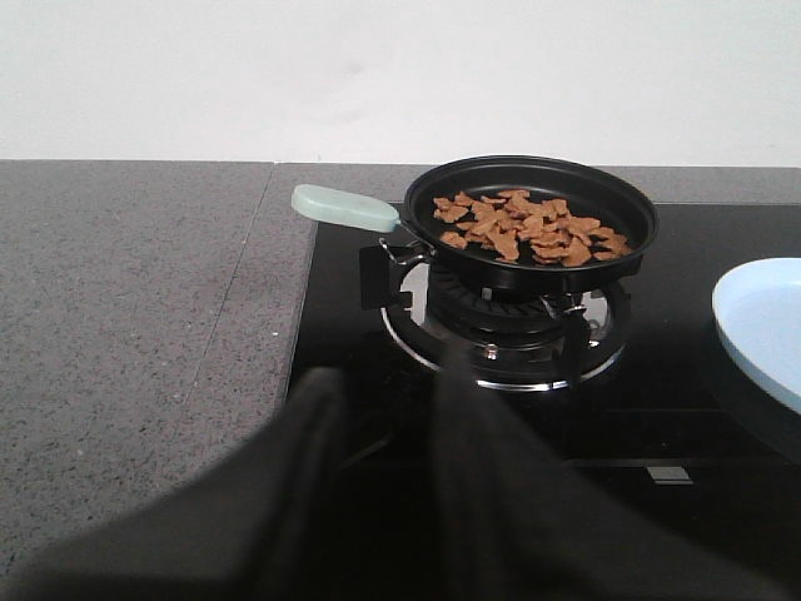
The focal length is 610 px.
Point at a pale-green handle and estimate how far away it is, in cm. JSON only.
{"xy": [329, 205], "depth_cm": 34.0}
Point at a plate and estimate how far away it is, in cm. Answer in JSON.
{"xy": [757, 297], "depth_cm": 45.5}
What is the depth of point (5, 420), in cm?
36.2
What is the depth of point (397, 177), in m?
0.65
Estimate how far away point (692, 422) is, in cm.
36.5
